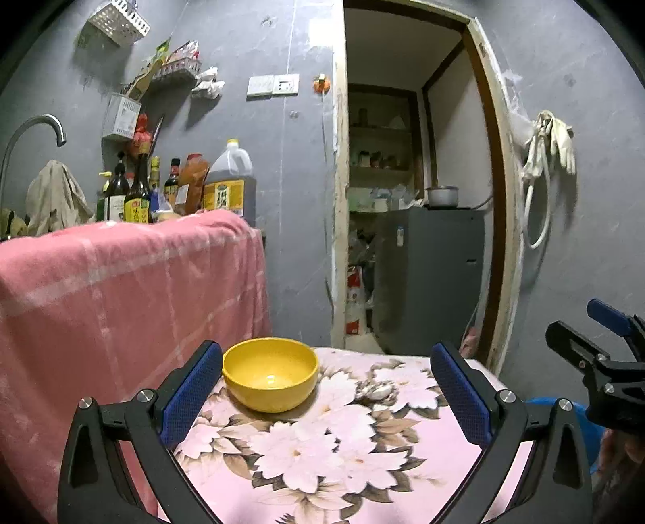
<question>The point at (x=180, y=265) — depth?</question>
<answer>24.0 cm</answer>
<question>Which of the two, the point at (x=188, y=334) or the point at (x=155, y=208), is further from the camera?</question>
<answer>The point at (x=155, y=208)</answer>
<question>Given the point at (x=212, y=257) and the point at (x=425, y=84), return the one closer to the camera.</question>
<answer>The point at (x=212, y=257)</answer>
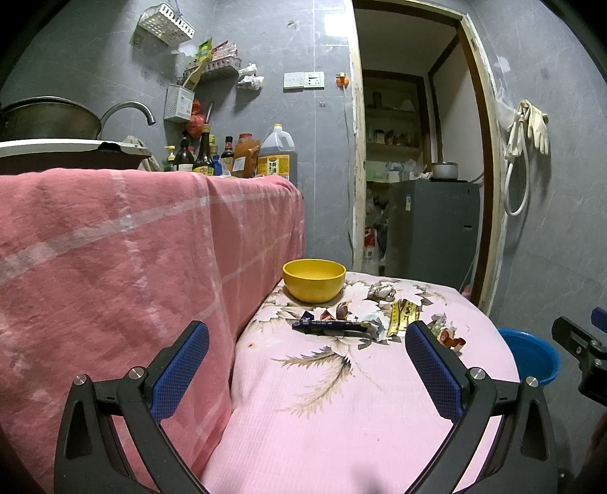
<question>The point at (x=434, y=379) — depth?</question>
<answer>7.1 cm</answer>
<question>Which of the two, the point at (x=168, y=299) or the point at (x=371, y=309), is further from the camera?</question>
<answer>The point at (x=371, y=309)</answer>
<question>Given the point at (x=296, y=345) and the point at (x=137, y=238), return the one closer to the camera.</question>
<answer>The point at (x=137, y=238)</answer>
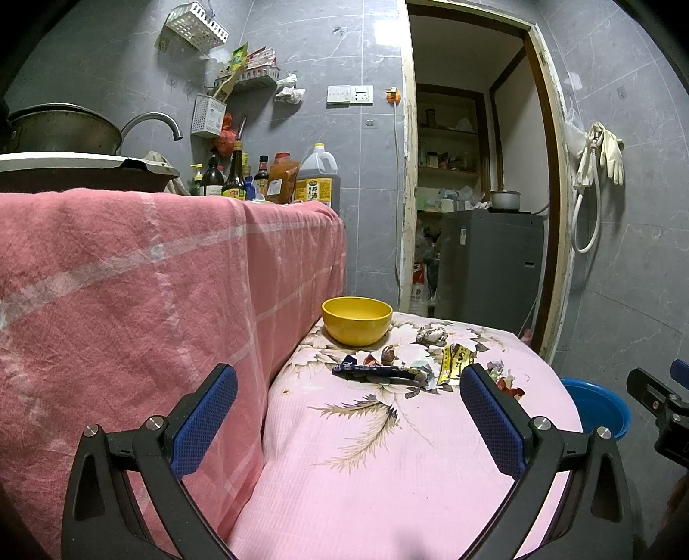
<question>The point at (x=423, y=341) — depth?</question>
<answer>48.9 cm</answer>
<question>Which of the two, the point at (x=434, y=299) or the point at (x=557, y=219), is further from the camera?</question>
<answer>The point at (x=434, y=299)</answer>
<question>Given the point at (x=339, y=63) and the point at (x=496, y=139), return the one closer to the camera.</question>
<answer>The point at (x=339, y=63)</answer>
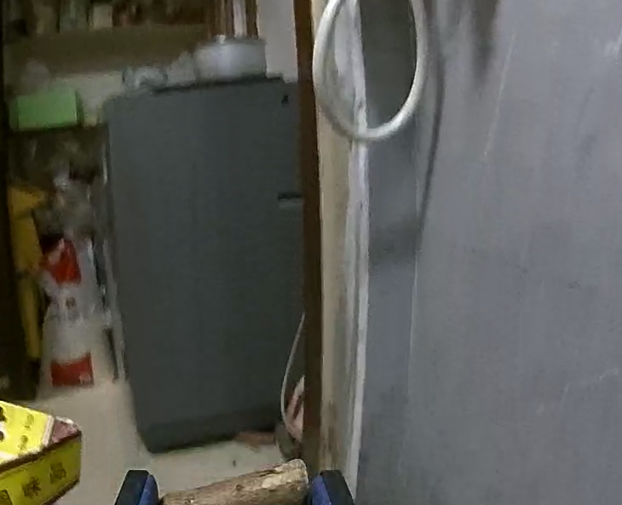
<question>The point at (x=225, y=127) — depth?</question>
<answer>110.7 cm</answer>
<question>Which of the two, the point at (x=273, y=58) or the point at (x=392, y=437), is further from the camera?</question>
<answer>The point at (x=273, y=58)</answer>
<question>Given the point at (x=34, y=369) and the point at (x=487, y=252), return the one closer to the camera.</question>
<answer>The point at (x=487, y=252)</answer>
